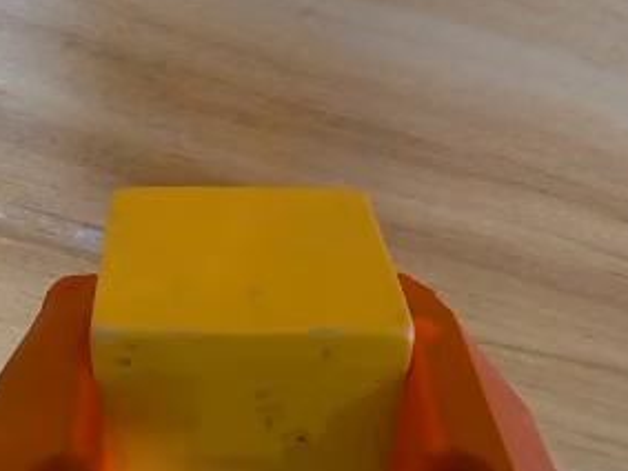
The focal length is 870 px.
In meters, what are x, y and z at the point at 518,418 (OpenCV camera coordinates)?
(0.025, 0.023, 0.110)

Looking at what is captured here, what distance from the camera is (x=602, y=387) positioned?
214mm

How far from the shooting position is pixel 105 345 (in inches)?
4.27

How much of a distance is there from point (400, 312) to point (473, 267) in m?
0.07

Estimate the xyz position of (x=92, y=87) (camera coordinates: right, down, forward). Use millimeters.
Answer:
(-40, -26, 153)

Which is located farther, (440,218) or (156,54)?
(440,218)

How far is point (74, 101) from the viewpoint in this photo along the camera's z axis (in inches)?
6.04

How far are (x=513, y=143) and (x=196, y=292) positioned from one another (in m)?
0.08

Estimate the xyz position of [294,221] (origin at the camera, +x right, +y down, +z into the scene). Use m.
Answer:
(-0.003, -0.002, 0.132)

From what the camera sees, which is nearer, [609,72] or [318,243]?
[318,243]

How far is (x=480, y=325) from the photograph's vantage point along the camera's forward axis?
197 millimetres

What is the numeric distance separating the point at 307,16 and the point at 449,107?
1.30 inches

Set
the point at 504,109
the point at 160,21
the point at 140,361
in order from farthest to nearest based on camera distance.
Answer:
1. the point at 504,109
2. the point at 160,21
3. the point at 140,361

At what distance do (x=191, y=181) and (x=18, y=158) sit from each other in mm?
33

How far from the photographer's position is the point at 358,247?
12.8 centimetres

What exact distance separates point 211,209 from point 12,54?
4.8 cm

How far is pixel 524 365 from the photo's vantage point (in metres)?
0.21

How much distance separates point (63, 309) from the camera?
0.409 ft

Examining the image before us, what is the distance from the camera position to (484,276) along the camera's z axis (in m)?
0.19

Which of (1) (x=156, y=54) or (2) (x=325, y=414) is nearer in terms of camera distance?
(2) (x=325, y=414)

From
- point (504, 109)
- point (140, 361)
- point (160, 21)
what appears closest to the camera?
point (140, 361)

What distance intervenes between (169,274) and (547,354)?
0.12 m

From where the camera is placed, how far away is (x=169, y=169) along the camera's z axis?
0.539 ft
